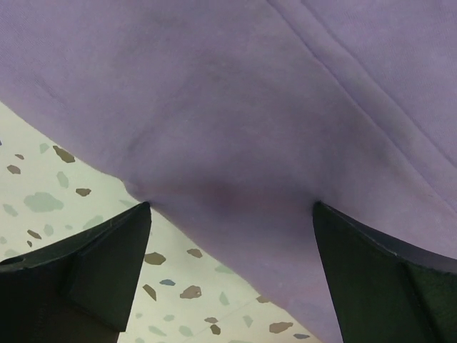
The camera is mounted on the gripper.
Q: What distance is the purple fabric t-shirt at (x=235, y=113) from the camera at?
A: around 13.1 cm
Q: What lateral offset separates the purple fabric t-shirt from the gripper's fingertips?
A: 0.2 cm to the right
